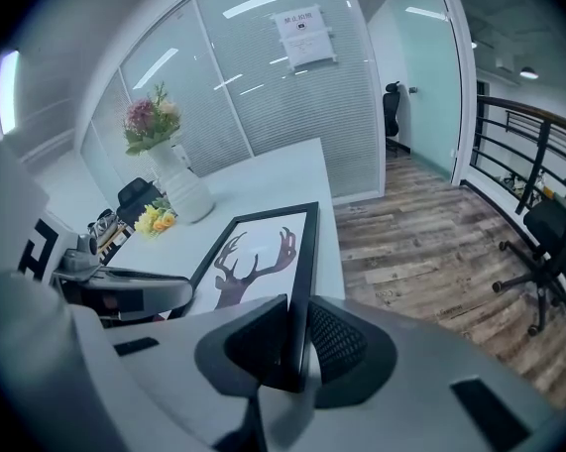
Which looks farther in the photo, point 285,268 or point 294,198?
point 294,198

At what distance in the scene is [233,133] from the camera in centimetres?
115.8

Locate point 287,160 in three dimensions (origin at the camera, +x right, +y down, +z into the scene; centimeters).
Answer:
(1.5, -23.5, 50.5)

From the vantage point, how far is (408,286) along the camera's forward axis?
0.652 metres

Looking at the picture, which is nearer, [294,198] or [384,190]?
[294,198]

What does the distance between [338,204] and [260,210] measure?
1.332 m

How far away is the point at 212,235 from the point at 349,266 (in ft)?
2.974

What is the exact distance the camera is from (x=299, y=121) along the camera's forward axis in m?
1.029

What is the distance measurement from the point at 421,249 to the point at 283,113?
1.435 m

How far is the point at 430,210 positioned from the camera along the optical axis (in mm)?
932

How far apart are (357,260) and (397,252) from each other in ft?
0.961

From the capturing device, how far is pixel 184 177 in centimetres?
30.8

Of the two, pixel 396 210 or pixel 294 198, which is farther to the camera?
pixel 396 210

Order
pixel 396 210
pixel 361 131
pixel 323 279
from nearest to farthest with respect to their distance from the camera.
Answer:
pixel 323 279
pixel 361 131
pixel 396 210

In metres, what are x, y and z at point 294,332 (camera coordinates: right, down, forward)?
(0.007, 0.078, 0.096)

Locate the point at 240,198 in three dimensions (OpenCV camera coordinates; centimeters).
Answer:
(-11.0, -6.9, 37.5)

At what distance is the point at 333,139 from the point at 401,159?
5.087 feet

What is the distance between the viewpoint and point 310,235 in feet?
0.496

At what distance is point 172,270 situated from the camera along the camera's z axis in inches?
8.59

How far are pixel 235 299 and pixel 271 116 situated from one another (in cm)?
130.5

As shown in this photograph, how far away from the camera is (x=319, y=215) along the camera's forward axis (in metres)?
0.193

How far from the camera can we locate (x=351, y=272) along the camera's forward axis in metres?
0.890

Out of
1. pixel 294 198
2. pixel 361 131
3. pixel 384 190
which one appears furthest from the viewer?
pixel 384 190
